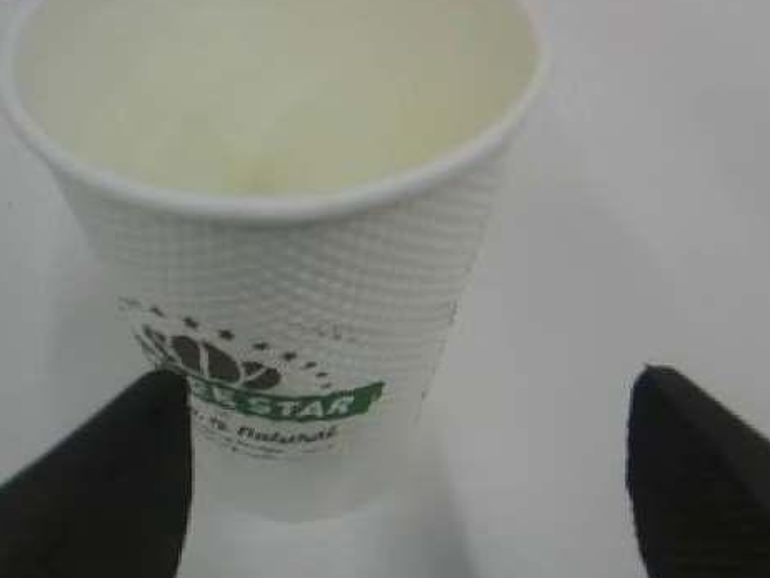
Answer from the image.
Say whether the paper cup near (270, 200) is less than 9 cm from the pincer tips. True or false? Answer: true
